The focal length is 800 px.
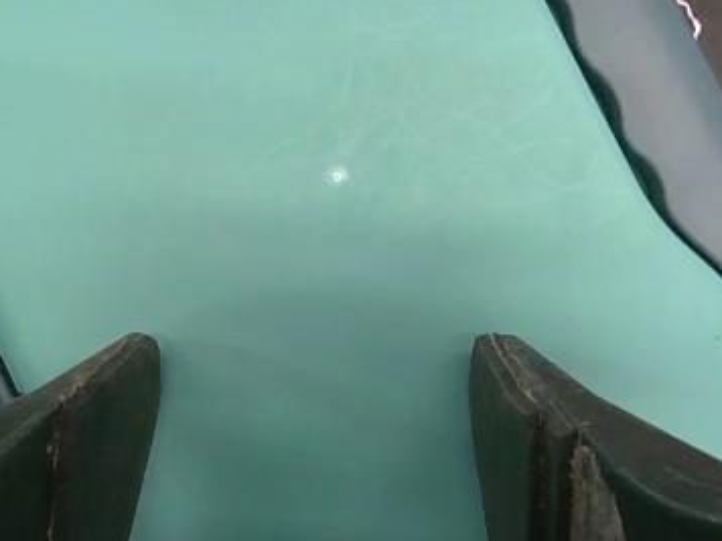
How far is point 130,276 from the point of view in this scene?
15.3cm

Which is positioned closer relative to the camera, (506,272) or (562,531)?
(562,531)

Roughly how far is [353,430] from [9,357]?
69 mm

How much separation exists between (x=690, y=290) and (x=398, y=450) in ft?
0.206

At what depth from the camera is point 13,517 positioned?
0.082 meters

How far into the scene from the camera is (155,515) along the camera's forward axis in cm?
15.3

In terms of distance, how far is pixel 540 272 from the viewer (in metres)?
0.151

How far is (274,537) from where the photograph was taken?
15.3 cm

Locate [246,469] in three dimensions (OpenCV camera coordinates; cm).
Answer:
(-2.2, 3.8, 15.2)

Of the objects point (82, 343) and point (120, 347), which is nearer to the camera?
point (120, 347)

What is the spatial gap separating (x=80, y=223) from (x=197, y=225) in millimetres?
23

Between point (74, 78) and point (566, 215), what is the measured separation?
0.322 feet

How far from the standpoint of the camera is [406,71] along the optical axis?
0.152 m

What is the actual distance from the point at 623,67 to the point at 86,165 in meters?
0.105

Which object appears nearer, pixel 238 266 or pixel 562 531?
pixel 562 531

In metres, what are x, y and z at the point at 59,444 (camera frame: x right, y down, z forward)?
(-0.037, 0.021, 0.096)

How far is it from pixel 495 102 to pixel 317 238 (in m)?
0.043

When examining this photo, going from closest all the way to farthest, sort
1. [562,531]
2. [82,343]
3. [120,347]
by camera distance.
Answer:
[562,531]
[120,347]
[82,343]

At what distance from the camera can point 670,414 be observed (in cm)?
15.1

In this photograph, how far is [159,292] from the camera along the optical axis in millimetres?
153

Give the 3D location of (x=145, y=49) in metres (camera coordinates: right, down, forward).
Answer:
(-0.042, -0.043, 0.153)

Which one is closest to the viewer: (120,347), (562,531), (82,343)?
(562,531)

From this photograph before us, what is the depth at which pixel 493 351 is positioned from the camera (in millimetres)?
131
